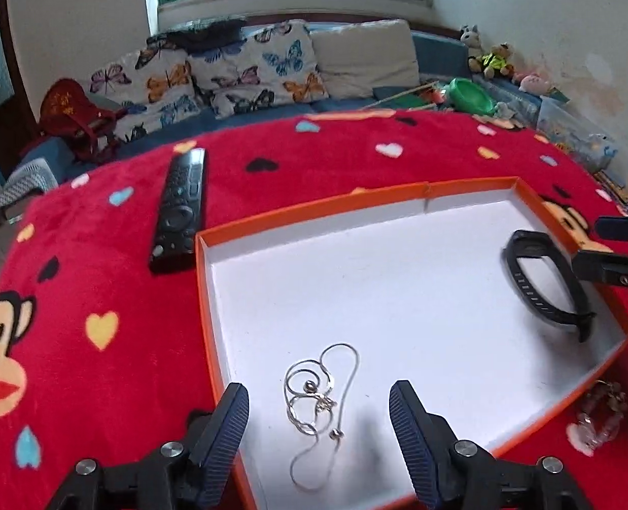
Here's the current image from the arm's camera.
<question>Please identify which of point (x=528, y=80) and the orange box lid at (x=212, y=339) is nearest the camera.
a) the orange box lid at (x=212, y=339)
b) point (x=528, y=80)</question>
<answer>a</answer>
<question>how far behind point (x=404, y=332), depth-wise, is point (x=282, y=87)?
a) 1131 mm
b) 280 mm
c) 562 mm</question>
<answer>a</answer>
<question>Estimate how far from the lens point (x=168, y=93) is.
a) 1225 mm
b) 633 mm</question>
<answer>a</answer>
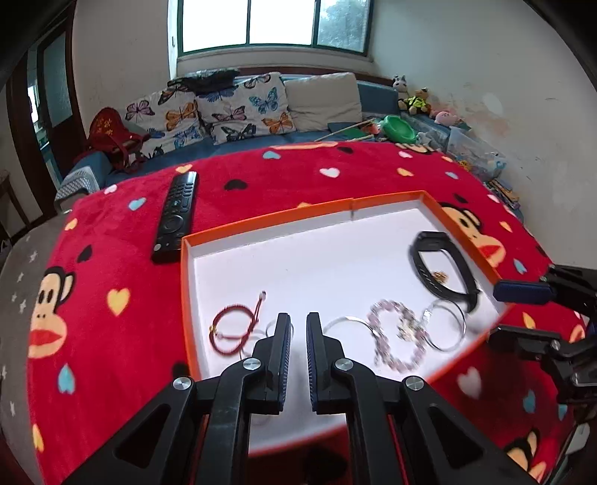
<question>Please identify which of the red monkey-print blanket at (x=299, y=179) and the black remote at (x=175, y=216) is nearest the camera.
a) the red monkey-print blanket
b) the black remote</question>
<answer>b</answer>
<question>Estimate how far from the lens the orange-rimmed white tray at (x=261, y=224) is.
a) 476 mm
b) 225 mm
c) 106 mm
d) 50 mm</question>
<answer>b</answer>
